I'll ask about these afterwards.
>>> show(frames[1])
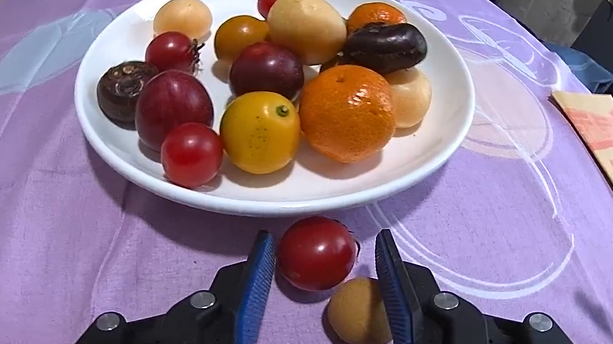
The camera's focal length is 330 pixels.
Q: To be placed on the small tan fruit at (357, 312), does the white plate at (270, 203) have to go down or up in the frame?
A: Down.
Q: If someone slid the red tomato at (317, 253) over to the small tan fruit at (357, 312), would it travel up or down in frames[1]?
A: Down.
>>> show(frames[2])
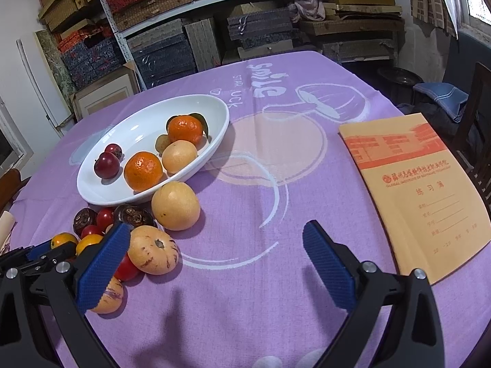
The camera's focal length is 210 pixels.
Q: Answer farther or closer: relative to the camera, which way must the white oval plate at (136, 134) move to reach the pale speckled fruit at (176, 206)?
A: Closer.
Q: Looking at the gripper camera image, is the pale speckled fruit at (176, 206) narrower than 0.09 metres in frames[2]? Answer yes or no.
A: Yes.
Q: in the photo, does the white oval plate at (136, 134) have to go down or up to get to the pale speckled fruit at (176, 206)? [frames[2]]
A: Down.
